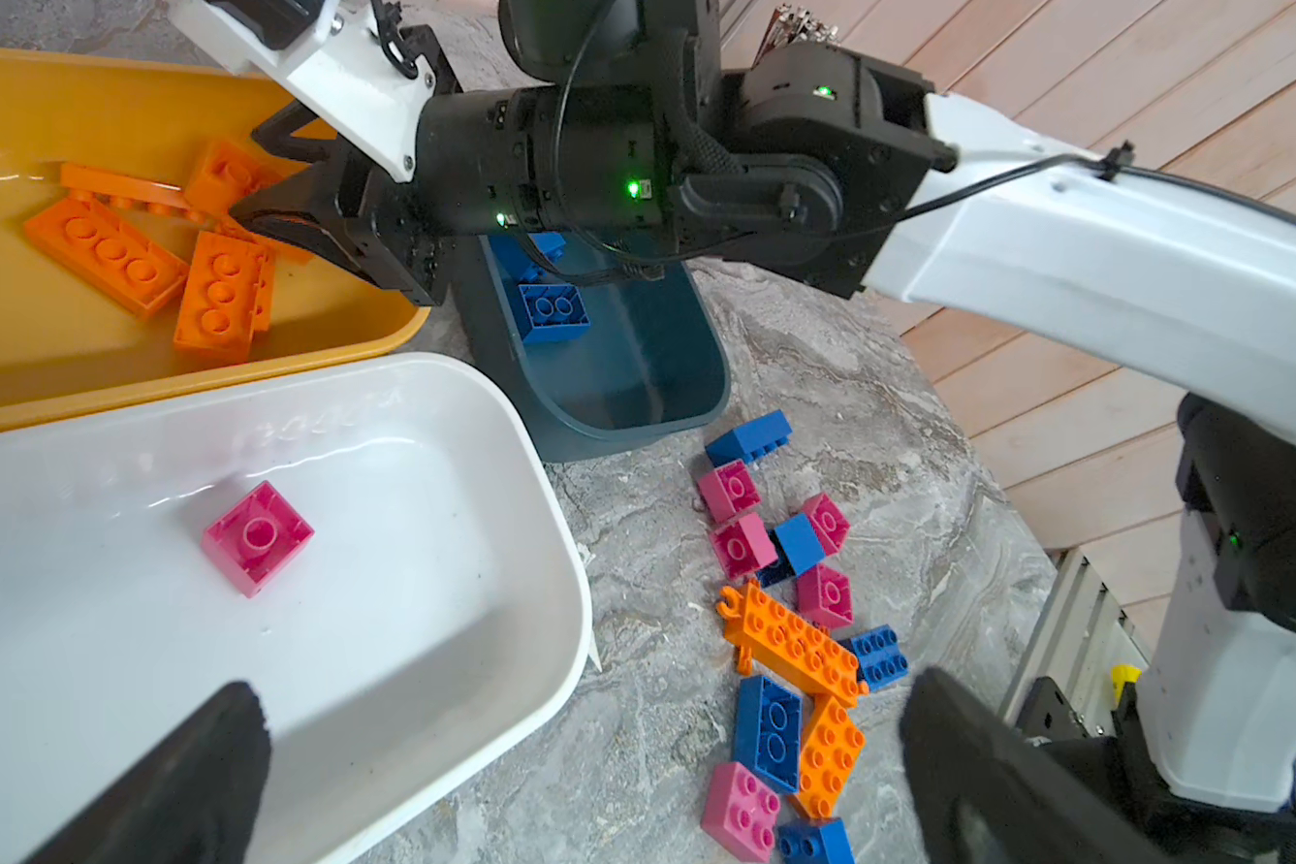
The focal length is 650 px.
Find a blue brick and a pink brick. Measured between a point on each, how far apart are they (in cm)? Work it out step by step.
Blue brick: at (766, 742), depth: about 36.6 cm
Pink brick: at (740, 807), depth: about 33.9 cm
Offset in the image plane: about 2.7 cm
Depth offset = 36.6 - 33.9 = 2.7 cm
Straight-line distance = sqrt(offset in the image plane^2 + depth offset^2) = sqrt(2.7^2 + 2.7^2) = 3.8 cm
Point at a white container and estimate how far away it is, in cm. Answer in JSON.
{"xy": [15, 621], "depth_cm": 24.3}
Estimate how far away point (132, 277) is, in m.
0.311
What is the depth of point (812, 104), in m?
0.218
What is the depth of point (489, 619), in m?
0.335
